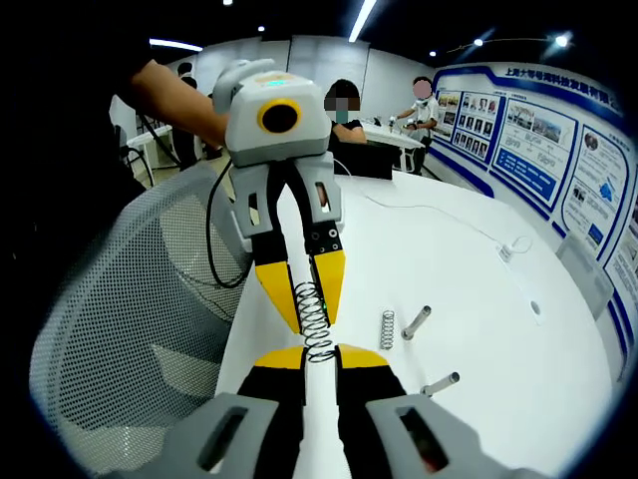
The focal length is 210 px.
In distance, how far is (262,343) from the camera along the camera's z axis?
215 mm

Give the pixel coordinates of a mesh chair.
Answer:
[130, 299]

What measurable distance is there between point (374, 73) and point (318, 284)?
496.3cm

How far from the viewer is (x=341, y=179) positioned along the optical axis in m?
0.633

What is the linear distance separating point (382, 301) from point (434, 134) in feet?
14.914

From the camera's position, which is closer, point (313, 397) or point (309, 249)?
point (309, 249)

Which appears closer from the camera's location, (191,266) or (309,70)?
(191,266)

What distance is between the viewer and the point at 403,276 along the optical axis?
32.4cm

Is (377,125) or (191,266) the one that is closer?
(191,266)

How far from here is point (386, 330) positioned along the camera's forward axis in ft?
0.774

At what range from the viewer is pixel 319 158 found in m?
0.156

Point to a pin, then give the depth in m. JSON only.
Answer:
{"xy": [416, 320], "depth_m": 0.217}

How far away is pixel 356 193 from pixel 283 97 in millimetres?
475

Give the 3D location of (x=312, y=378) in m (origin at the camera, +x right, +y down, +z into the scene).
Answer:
(-0.011, 0.138, 0.190)

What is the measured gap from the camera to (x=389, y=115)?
3800 mm

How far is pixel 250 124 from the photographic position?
113 mm

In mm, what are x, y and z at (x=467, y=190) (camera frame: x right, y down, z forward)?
(691, -274, 809)

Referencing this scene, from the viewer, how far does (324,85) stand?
345.4cm

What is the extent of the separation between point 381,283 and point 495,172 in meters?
2.899
